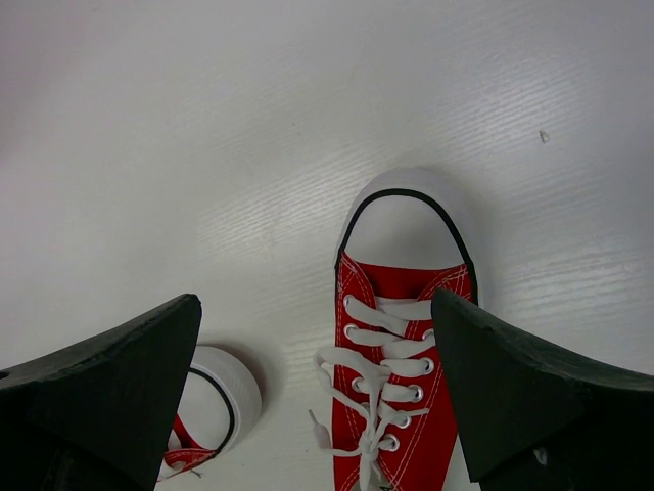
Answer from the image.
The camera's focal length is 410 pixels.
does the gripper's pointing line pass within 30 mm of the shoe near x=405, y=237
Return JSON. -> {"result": false}
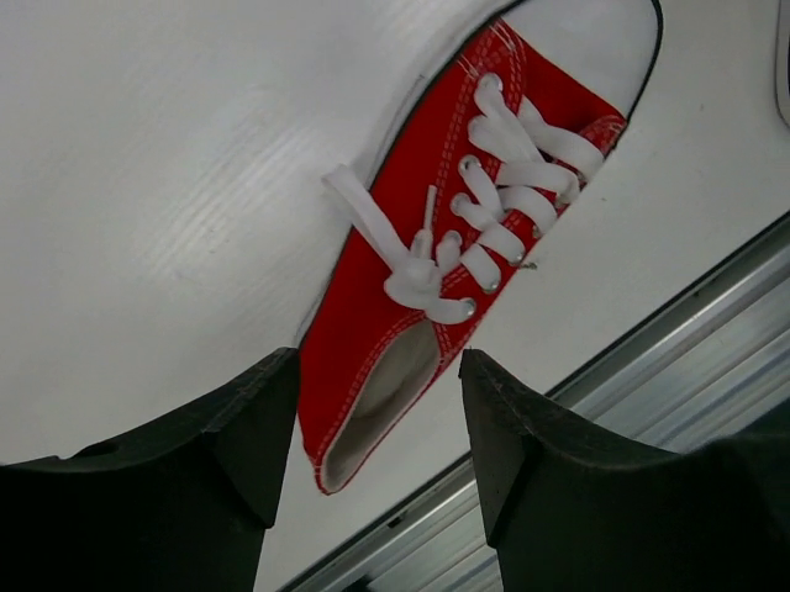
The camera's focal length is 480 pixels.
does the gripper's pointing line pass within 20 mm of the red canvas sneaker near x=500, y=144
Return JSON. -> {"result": false}
